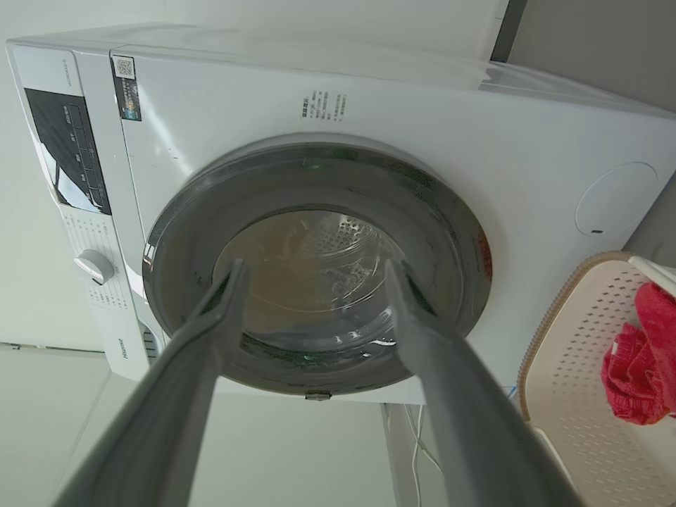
Tell me the distance from the camera to the point at column 80, row 347. In metres, please. 1.48m.
Tell me the distance from the camera to the point at column 651, row 115. In metres, please. 0.43m.
Tell me the distance from the camera to the point at column 34, row 120. In metres, please. 0.38m.
Tell me the distance from the camera to the point at column 13, row 333. In metres, please. 1.39m.
Tell me the distance from the camera to the point at column 195, row 103. In metres, please. 0.37m.
Tell me the distance from the camera to the point at column 274, row 456. In metres, please. 1.28m.
